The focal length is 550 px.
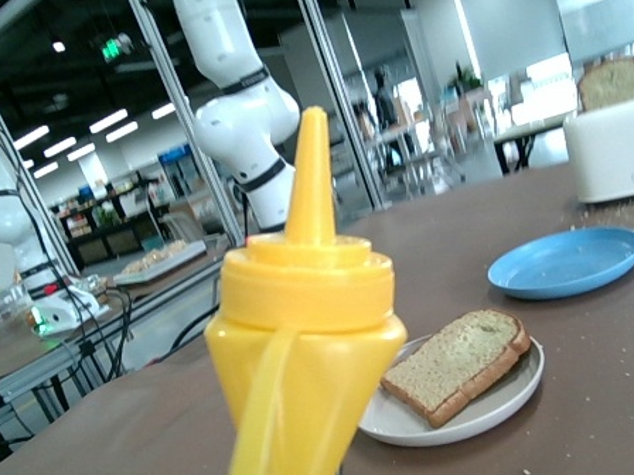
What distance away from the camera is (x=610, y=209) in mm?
898

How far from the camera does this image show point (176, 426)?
0.695m

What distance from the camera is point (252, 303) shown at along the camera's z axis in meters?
0.121

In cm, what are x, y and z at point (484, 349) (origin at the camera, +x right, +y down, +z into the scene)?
(16.5, 11.0, 52.3)

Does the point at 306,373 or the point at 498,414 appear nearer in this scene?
the point at 306,373

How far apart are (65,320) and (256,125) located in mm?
998

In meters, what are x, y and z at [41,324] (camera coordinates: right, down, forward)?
(-0.822, 0.262, 1.663)

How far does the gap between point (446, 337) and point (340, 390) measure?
485mm

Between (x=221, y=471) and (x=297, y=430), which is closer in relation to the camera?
(x=297, y=430)

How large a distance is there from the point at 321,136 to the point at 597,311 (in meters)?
0.552

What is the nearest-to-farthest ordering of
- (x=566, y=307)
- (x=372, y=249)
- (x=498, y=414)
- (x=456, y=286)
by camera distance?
1. (x=498, y=414)
2. (x=566, y=307)
3. (x=456, y=286)
4. (x=372, y=249)

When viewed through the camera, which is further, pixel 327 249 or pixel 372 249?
pixel 372 249

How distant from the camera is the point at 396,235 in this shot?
1.278 m

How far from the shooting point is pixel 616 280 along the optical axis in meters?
0.638

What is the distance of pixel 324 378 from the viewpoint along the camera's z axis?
0.117 metres

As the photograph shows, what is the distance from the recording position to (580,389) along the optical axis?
0.460 m

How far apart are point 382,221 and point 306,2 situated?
0.677 metres

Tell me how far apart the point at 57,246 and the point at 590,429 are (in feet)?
5.852

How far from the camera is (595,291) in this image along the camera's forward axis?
632 millimetres

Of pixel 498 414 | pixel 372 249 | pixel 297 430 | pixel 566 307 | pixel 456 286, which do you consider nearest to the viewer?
pixel 297 430

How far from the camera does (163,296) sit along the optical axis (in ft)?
5.857

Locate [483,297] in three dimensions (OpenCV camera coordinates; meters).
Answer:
(0.228, 0.083, 0.736)

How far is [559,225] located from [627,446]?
0.594m
